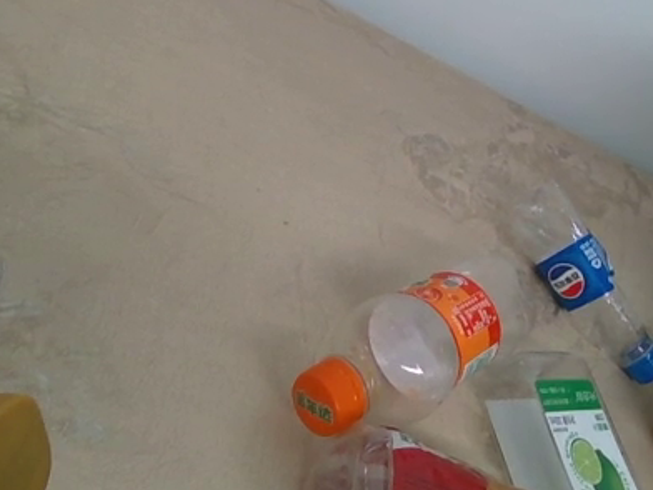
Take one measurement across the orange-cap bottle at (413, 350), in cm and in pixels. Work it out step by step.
Actual size ≈ 5.7 cm
Edges: (373, 300), (449, 393)
Size in the image = √((449 − 373)² + (393 − 300)²) = 120 px
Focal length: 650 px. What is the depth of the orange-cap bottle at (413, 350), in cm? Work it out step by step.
Depth = focal length × actual size / size in the image = 650 × 5.7 / 120 = 30.9 cm
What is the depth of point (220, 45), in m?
0.449
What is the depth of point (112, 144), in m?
0.347
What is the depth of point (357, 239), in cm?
40.8
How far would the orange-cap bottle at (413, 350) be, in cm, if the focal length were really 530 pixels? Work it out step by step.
Depth = focal length × actual size / size in the image = 530 × 5.7 / 120 = 25.2 cm
